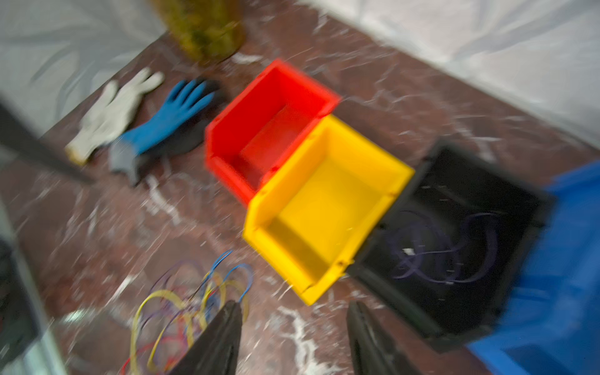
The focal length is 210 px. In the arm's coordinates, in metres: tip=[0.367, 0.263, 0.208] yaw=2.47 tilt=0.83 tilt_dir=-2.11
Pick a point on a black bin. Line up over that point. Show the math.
Black bin: pixel (461, 198)
Where the gripper would land: (313, 288)
Gap right in the picture ≈ 0.198 m
Gap up in the picture ≈ 0.103 m
Picture right, in the arm's axes = (cos(yaw), sin(yaw)) = (cos(2.47), sin(2.47)) = (-0.783, 0.622)
Picture up, in the arm's axes = (-sin(yaw), cos(yaw)) = (-0.622, -0.783)
Move = gap right · picture right + gap up · picture up = 0.198 · (-0.783, 0.622) + 0.103 · (-0.622, -0.783) = (-0.219, 0.043) m
Goal = tip + move = (0.367, 0.263) + (-0.219, 0.043) = (0.148, 0.306) m
Length of the move = √((-0.219)² + 0.043²) = 0.223 m
Lined up before moving (within 0.02 m)? 0.223 ≥ 0.02, so no
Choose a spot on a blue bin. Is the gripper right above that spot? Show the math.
Blue bin: pixel (538, 330)
Where the gripper would land: (313, 288)
Gap right in the picture ≈ 0.170 m
Gap up in the picture ≈ -0.021 m
Picture right, in the arm's axes = (cos(yaw), sin(yaw)) = (cos(2.47), sin(2.47)) = (-0.783, 0.622)
Picture up, in the arm's axes = (-sin(yaw), cos(yaw)) = (-0.622, -0.783)
Move = gap right · picture right + gap up · picture up = 0.170 · (-0.783, 0.622) + (-0.021) · (-0.622, -0.783) = (-0.120, 0.122) m
Goal = tip + move = (0.367, 0.263) + (-0.120, 0.122) = (0.247, 0.385) m
Length of the move = √((-0.120)² + 0.122²) = 0.171 m
Lined up (within 0.02 m)? 0.171 ≥ 0.02, so no
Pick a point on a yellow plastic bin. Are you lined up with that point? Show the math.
Yellow plastic bin: pixel (315, 211)
Where the gripper would land: (313, 288)
Gap right in the picture ≈ 0.003 m
Gap up in the picture ≈ 0.094 m
Picture right, in the arm's axes = (cos(yaw), sin(yaw)) = (cos(2.47), sin(2.47)) = (-0.783, 0.622)
Picture up, in the arm's axes = (-sin(yaw), cos(yaw)) = (-0.622, -0.783)
Move = gap right · picture right + gap up · picture up = 0.003 · (-0.783, 0.622) + 0.094 · (-0.622, -0.783) = (-0.061, -0.072) m
Goal = tip + move = (0.367, 0.263) + (-0.061, -0.072) = (0.306, 0.191) m
Length of the move = √((-0.061)² + (-0.072)²) = 0.094 m
Lined up (within 0.02 m)? 0.094 ≥ 0.02, so no
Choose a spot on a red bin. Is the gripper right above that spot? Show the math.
Red bin: pixel (263, 125)
Where the gripper would land: (313, 288)
Gap right in the picture ≈ -0.083 m
Gap up in the picture ≈ 0.239 m
Picture right, in the arm's axes = (cos(yaw), sin(yaw)) = (cos(2.47), sin(2.47)) = (-0.783, 0.622)
Picture up, in the arm's axes = (-sin(yaw), cos(yaw)) = (-0.622, -0.783)
Move = gap right · picture right + gap up · picture up = -0.083 · (-0.783, 0.622) + 0.239 · (-0.622, -0.783) = (-0.084, -0.239) m
Goal = tip + move = (0.367, 0.263) + (-0.084, -0.239) = (0.283, 0.024) m
Length of the move = √((-0.084)² + (-0.239)²) = 0.253 m
Lined up (within 0.02 m)? 0.253 ≥ 0.02, so no
